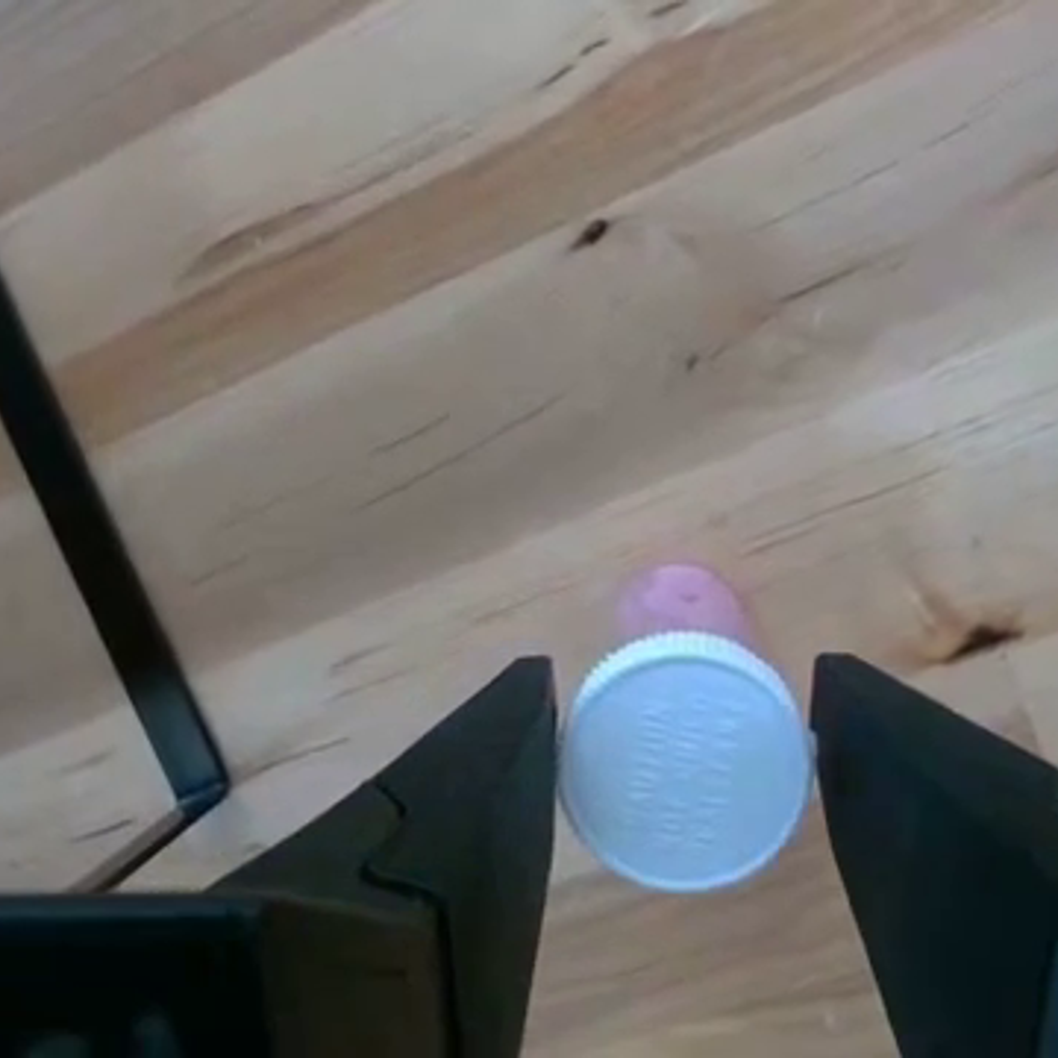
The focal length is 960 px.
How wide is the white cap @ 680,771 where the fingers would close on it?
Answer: 2.6 centimeters
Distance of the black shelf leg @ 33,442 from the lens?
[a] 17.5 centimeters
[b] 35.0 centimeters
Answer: [a] 17.5 centimeters
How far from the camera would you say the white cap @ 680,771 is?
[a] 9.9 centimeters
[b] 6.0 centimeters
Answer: [a] 9.9 centimeters
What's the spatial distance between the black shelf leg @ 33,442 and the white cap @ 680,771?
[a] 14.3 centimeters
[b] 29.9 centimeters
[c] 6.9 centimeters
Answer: [a] 14.3 centimeters
